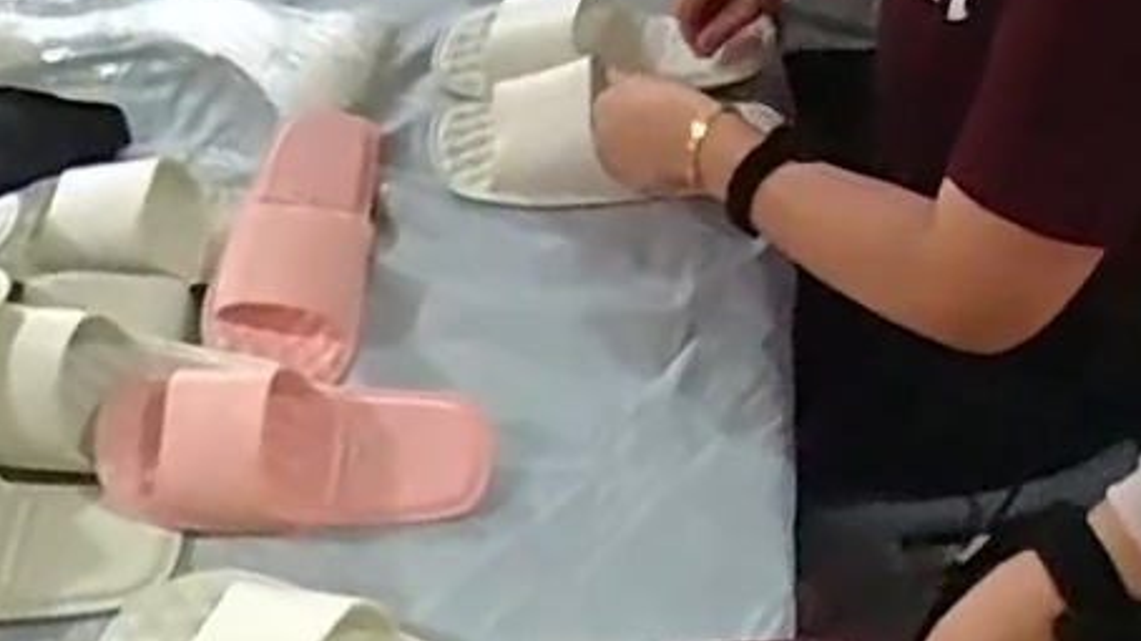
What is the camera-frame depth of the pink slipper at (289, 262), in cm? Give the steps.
Opposite edges: (346, 112), (267, 359)
True span across the line of sight ≈ 17.9 cm
Apparent span = √((346 - 267)² + (359 - 112)²) = 259 px
Focal length ≈ 1400 px
Distance from the camera = focal length × true span / apparent span = 1400 × 17.9 / 259 = 96.8 cm
